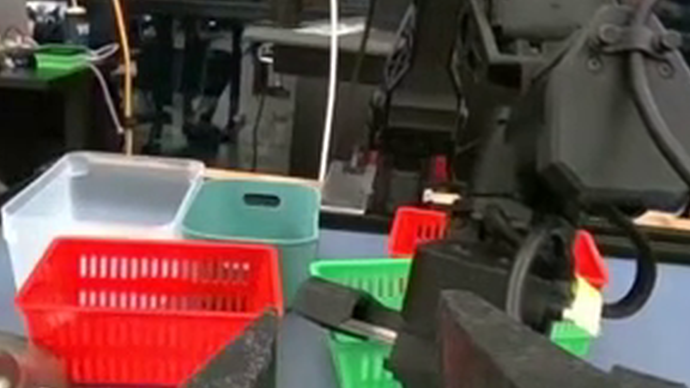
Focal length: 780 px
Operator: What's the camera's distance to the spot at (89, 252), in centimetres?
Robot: 51.6 centimetres.
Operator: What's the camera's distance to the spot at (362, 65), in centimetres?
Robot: 108.8 centimetres.
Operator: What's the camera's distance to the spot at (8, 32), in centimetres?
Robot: 224.0 centimetres.
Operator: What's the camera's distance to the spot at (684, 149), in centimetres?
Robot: 29.1 centimetres.
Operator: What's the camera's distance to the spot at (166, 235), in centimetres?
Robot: 53.9 centimetres.
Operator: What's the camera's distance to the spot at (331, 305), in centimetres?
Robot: 37.8 centimetres.
